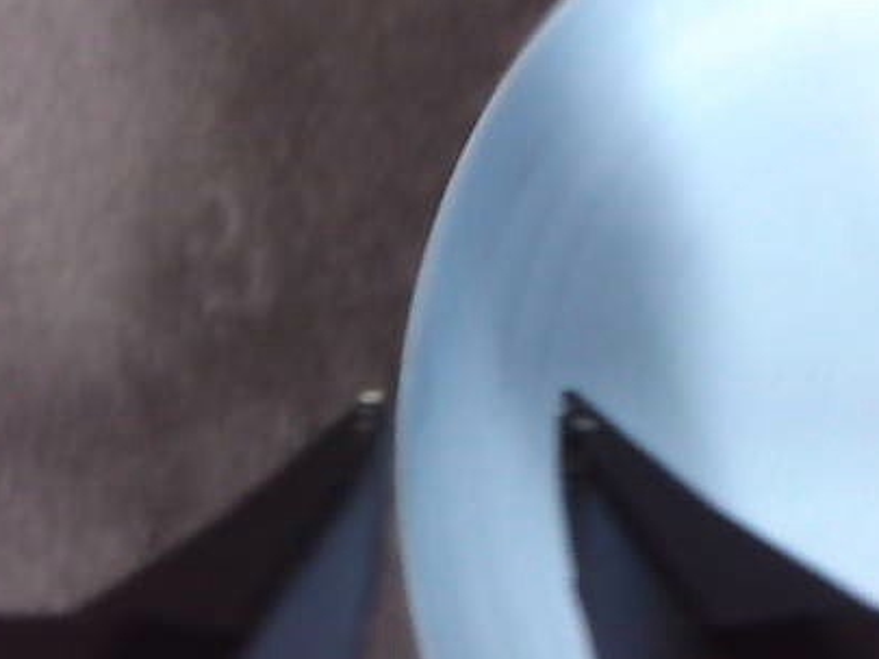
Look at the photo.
Teleop check — nudging the hand 4 in forward, would it still be short of the plate located at column 801, row 187? Nope.
Must the end effector translate rightward to align with the plate located at column 801, row 187? Yep.
